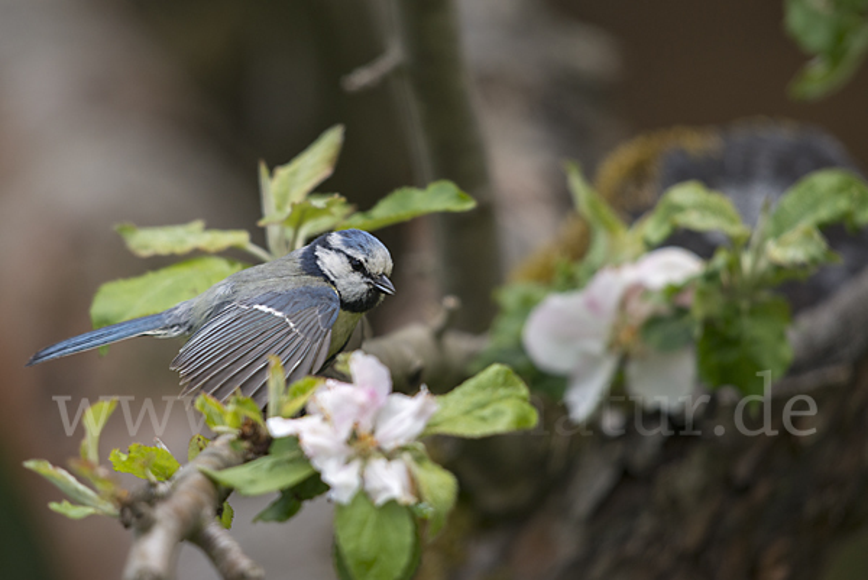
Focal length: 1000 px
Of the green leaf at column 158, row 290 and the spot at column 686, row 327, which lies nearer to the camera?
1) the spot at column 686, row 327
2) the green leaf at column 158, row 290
2
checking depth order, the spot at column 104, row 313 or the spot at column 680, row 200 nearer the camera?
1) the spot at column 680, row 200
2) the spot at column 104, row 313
2
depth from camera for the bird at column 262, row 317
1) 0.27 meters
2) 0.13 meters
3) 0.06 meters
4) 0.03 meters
1
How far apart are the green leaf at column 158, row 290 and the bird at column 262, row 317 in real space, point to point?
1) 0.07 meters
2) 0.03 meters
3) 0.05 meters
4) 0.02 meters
3
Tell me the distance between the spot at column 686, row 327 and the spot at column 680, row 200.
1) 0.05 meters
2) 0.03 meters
1
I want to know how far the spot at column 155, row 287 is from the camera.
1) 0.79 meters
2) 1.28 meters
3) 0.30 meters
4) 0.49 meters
3
